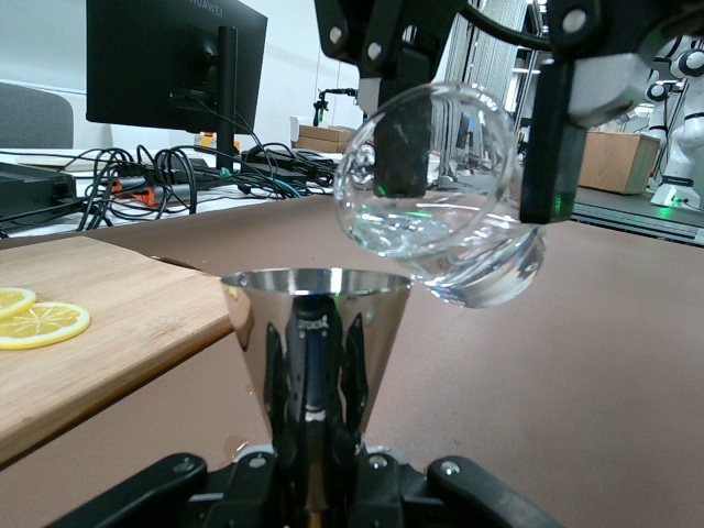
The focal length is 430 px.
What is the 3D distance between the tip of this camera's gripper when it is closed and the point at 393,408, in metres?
0.119

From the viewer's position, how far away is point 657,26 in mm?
135

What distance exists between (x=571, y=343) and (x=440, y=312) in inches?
4.99

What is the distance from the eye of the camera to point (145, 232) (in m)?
0.547

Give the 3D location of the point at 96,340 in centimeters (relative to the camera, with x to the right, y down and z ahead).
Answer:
(-16.6, 4.6, 27.0)

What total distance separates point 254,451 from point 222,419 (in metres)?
0.127

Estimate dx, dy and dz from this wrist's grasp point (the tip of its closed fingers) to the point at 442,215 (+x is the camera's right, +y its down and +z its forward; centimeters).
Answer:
(4.9, -8.6, 2.4)

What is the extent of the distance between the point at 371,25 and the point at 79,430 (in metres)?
0.246

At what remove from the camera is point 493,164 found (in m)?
0.180

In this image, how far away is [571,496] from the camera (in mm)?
224

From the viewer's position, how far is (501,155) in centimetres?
17.8

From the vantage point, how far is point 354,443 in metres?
0.109

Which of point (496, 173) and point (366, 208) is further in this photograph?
point (366, 208)

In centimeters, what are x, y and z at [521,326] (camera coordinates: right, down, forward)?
(16.8, 5.8, 43.0)

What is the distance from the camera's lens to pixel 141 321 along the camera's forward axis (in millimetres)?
301

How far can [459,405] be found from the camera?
28.8 cm

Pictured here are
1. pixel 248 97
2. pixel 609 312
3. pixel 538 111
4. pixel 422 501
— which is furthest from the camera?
pixel 248 97

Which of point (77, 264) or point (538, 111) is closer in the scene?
point (538, 111)

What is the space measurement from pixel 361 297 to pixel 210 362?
227mm

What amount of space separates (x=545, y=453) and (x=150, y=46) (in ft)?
3.105

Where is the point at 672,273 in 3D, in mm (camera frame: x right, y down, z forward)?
(568, 9, 757)

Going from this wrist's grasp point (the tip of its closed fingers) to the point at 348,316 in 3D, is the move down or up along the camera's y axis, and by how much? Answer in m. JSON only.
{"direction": "up", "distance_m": 0.051}

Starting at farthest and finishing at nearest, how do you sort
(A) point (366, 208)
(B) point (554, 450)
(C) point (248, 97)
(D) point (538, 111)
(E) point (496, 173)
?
(C) point (248, 97), (B) point (554, 450), (A) point (366, 208), (E) point (496, 173), (D) point (538, 111)

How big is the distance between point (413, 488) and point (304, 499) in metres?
0.029

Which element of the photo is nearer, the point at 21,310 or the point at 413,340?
the point at 21,310

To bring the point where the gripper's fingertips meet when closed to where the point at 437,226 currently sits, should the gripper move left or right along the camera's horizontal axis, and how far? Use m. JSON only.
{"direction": "right", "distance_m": 0.046}

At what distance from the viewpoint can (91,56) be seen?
0.729 meters
